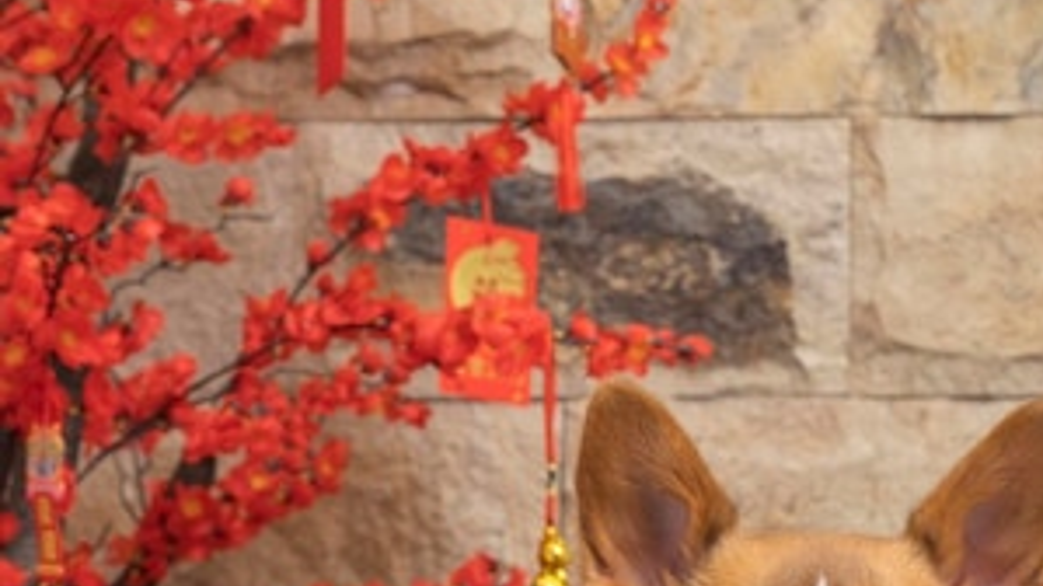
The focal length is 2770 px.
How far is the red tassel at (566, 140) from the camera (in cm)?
230.1
